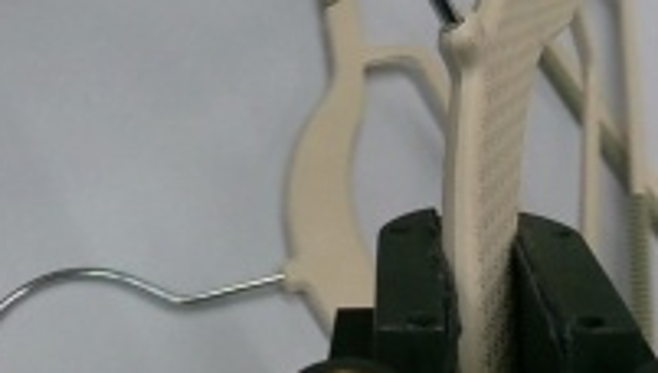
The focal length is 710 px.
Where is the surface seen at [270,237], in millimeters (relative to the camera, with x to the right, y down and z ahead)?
(-16, 14, 203)

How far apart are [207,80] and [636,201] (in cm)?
14.6

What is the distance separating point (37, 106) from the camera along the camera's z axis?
0.223 m

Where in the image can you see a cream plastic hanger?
(489,312)

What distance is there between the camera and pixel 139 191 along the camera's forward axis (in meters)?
0.208

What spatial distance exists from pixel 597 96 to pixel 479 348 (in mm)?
197

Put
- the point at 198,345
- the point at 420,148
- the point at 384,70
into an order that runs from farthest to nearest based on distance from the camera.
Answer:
the point at 384,70 → the point at 420,148 → the point at 198,345

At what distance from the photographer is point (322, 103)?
23.0cm

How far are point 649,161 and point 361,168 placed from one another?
103 mm

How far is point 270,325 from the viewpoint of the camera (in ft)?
0.608

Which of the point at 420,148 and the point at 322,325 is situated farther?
the point at 420,148

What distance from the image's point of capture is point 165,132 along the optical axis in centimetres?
22.2

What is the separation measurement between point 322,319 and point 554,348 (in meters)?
0.117

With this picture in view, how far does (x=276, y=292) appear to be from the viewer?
0.630 feet

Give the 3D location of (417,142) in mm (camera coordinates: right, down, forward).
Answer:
(29, -14, 232)

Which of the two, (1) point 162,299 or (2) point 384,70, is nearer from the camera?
(1) point 162,299

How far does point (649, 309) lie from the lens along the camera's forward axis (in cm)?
20.0

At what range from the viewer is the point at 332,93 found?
0.233 meters
